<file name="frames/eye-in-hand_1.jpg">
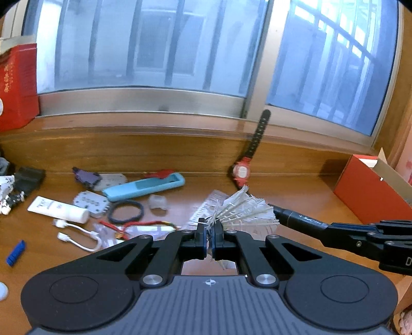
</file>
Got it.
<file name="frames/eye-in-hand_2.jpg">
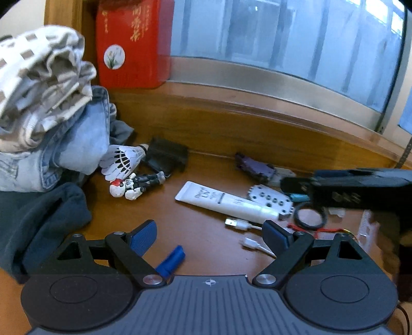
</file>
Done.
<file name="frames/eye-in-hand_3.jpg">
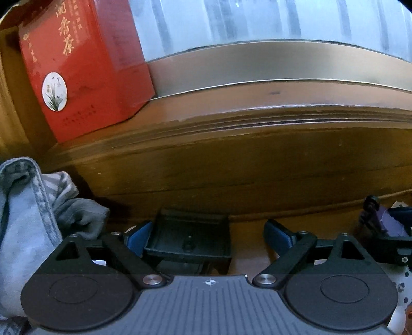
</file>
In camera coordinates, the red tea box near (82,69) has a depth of 13.2 cm.
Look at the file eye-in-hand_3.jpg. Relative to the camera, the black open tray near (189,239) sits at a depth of 13.2 cm.
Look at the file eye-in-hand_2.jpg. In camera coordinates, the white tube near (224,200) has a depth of 23.9 cm.
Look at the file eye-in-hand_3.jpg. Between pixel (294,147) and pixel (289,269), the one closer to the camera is pixel (289,269).
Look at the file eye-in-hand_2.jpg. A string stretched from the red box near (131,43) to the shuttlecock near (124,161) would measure 20.3 cm.
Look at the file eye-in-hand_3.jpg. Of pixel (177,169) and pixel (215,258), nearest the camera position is pixel (215,258).
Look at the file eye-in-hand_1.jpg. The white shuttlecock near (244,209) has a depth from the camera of 13.9 cm.
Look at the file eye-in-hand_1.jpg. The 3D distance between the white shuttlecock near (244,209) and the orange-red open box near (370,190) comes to 41.7 cm.
